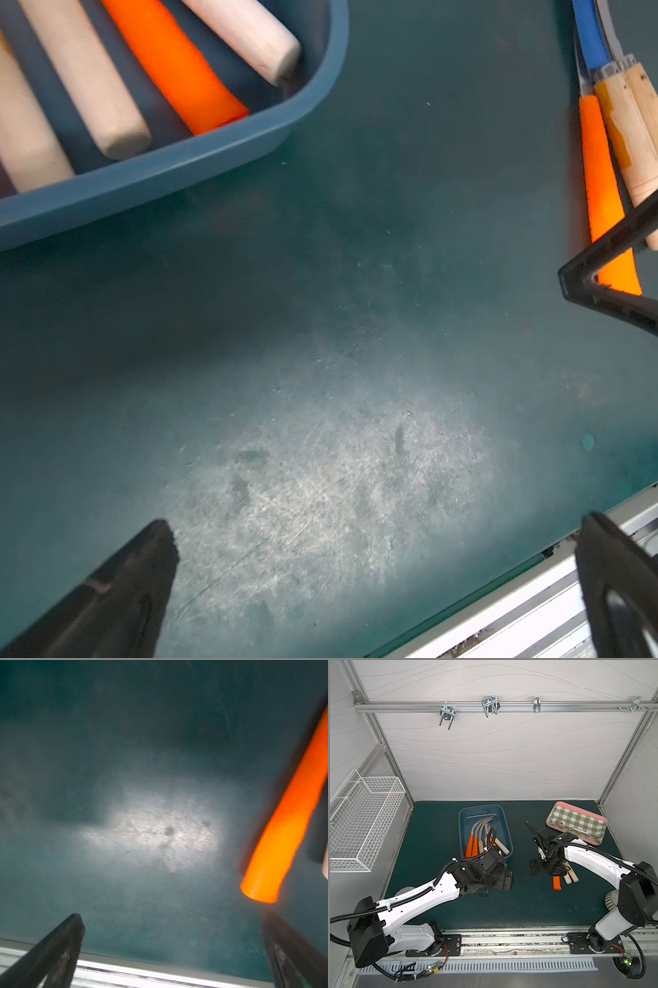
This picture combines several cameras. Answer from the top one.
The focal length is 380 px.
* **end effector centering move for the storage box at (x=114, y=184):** 9.0 cm to the left, 7.1 cm up
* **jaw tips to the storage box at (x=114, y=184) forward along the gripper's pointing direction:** 8.5 cm
